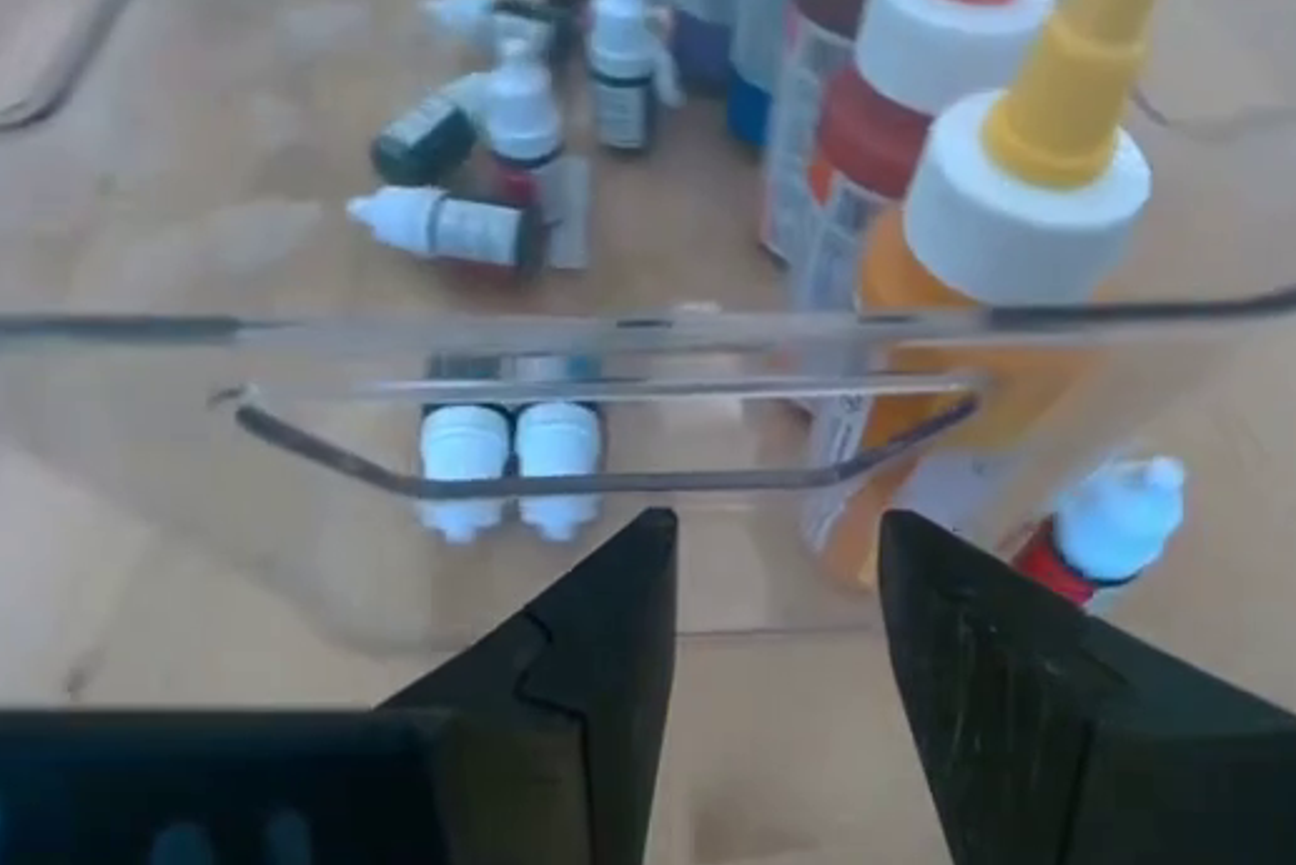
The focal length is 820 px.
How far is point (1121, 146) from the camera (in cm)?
10.6
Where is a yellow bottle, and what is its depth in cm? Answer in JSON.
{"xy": [1008, 229], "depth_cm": 10.5}
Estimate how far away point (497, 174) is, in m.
0.21
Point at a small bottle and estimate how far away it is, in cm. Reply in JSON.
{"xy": [424, 144], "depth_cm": 21.7}
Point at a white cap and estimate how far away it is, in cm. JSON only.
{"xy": [1121, 512], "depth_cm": 14.0}
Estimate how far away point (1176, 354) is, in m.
0.21
